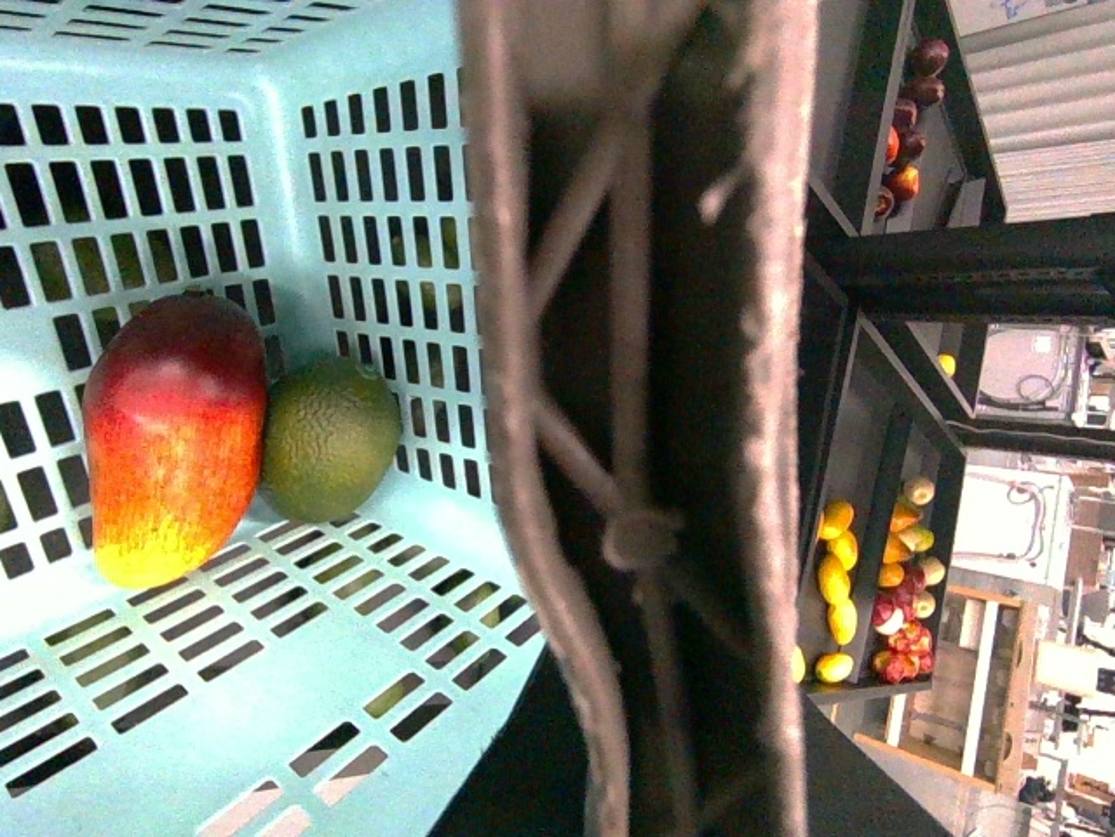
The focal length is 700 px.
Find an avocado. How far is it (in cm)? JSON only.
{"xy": [333, 438], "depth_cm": 27.9}
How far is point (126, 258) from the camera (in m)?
0.263
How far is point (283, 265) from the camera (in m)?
0.312
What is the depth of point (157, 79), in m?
0.260
